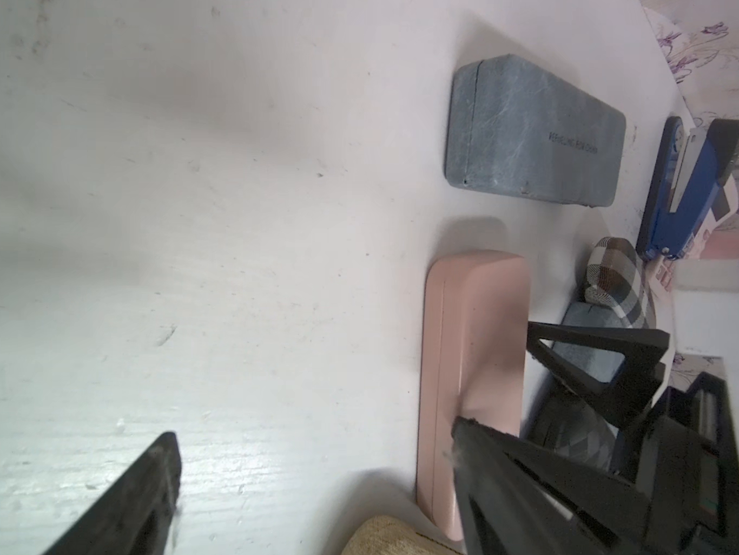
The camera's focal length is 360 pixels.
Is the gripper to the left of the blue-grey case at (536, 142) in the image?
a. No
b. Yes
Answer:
b. Yes
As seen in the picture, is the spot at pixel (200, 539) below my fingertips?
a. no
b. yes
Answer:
b. yes
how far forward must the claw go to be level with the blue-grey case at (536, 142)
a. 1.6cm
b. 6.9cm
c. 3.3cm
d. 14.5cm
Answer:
d. 14.5cm
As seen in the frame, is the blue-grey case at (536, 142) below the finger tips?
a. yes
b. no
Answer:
b. no
